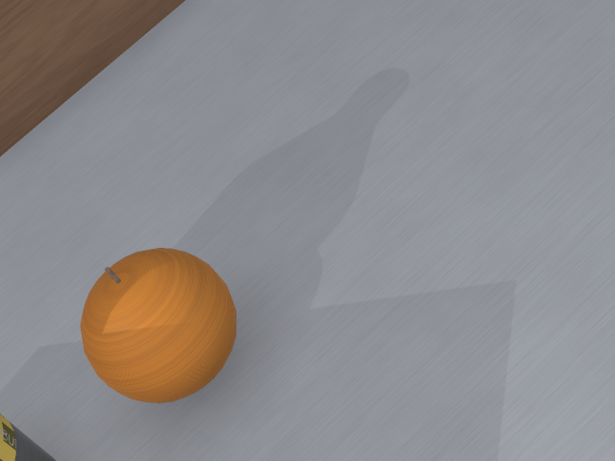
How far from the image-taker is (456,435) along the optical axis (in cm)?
45.1

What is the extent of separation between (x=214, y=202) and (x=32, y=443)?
0.184 m

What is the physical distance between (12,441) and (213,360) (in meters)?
0.107

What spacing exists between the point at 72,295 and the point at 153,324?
172mm

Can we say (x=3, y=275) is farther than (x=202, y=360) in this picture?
Yes

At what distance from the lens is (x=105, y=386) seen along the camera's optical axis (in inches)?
22.90

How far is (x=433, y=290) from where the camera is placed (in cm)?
51.3

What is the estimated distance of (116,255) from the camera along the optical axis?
0.659m

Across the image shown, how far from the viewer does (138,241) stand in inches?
25.88

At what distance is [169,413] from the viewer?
21.40 inches

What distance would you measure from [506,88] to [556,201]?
0.098 meters

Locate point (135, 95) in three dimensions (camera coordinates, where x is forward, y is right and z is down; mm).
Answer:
(783, -128, -100)

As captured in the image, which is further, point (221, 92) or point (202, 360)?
point (221, 92)

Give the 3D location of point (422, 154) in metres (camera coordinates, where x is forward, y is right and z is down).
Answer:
(0.584, 0.063, -0.042)

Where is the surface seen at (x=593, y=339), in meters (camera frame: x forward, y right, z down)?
(0.450, 0.122, 0.046)

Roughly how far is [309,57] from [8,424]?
314 mm

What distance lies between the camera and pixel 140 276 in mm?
510

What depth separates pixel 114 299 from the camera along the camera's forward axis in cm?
50.7

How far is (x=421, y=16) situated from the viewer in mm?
673

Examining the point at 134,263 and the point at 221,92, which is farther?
the point at 221,92

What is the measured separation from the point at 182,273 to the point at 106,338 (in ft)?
0.156
